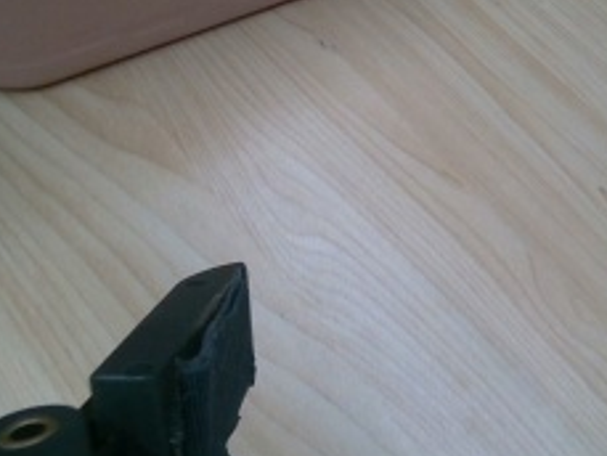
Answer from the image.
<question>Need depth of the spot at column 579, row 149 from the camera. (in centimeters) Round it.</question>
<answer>Roughly 28 centimeters</answer>
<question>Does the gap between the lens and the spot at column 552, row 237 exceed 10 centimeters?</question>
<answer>Yes</answer>
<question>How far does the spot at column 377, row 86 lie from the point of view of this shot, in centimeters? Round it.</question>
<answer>Roughly 29 centimeters</answer>
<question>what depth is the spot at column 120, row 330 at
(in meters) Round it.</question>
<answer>Roughly 0.21 meters</answer>
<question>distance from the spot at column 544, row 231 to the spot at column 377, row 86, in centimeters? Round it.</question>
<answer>Roughly 11 centimeters</answer>
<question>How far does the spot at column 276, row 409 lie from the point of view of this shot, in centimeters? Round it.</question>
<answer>Roughly 20 centimeters</answer>
